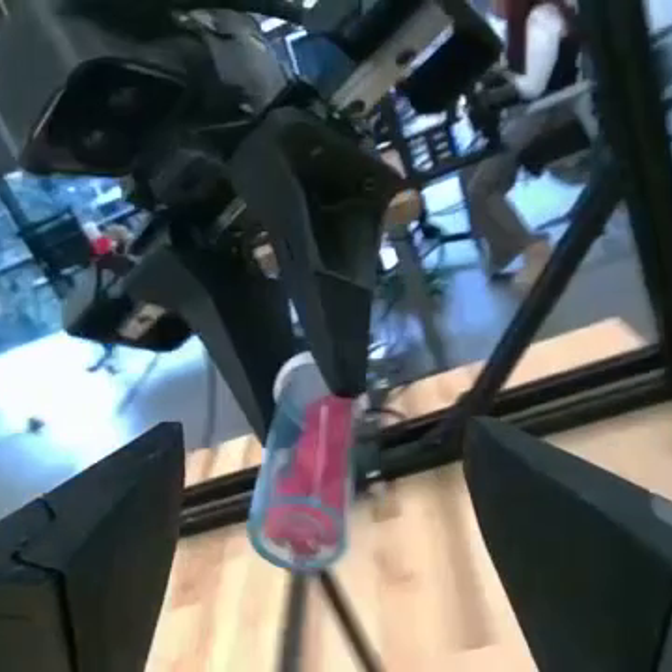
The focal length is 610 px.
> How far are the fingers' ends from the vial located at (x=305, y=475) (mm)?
28
